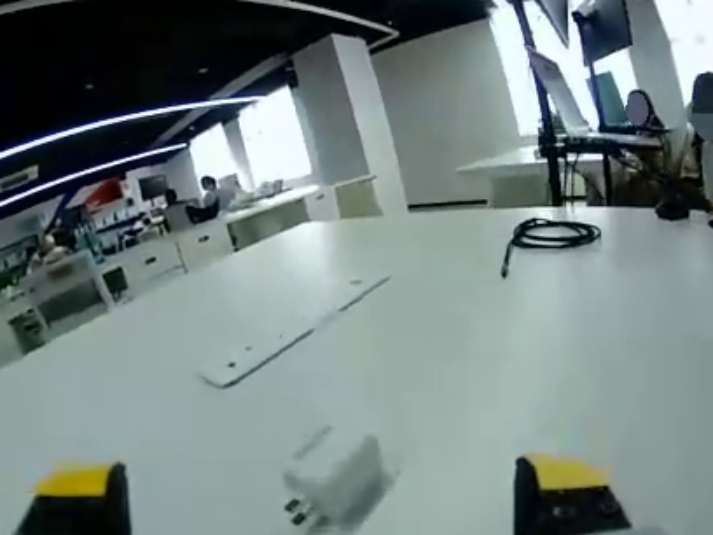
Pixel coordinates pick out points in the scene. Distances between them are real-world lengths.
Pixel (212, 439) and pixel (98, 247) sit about 5.59 meters from each other.
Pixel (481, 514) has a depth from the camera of 0.15 meters.
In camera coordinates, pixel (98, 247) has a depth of 4.47 meters.
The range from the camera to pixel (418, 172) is 5.37 meters.
